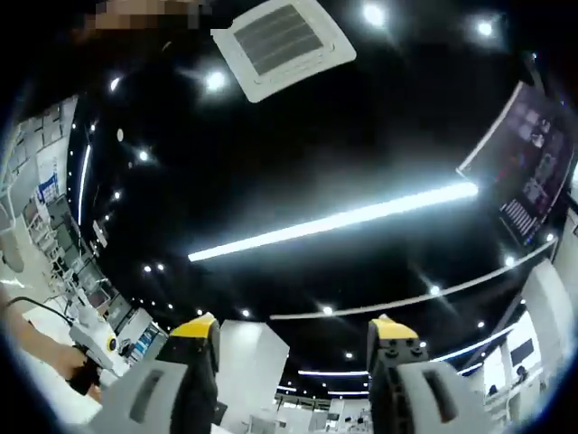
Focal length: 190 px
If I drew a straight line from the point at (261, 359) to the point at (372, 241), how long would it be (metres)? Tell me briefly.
Looks like 2.75 m.
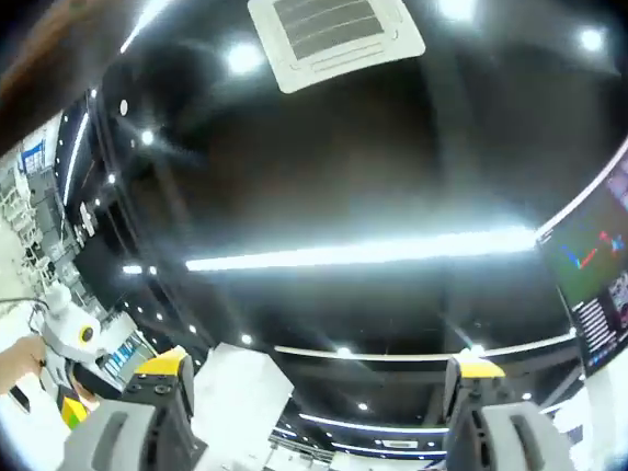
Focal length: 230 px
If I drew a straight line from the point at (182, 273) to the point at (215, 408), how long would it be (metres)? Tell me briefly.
Looks like 2.29 m.
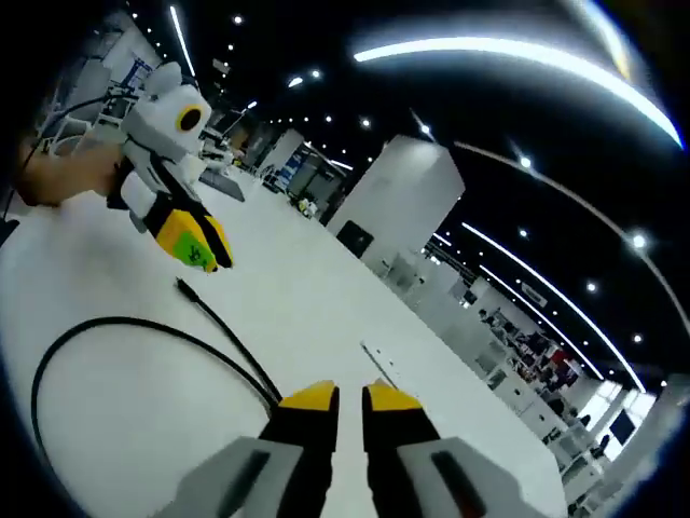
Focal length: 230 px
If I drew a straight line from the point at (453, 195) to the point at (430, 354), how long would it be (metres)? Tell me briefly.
Looks like 3.56 m.
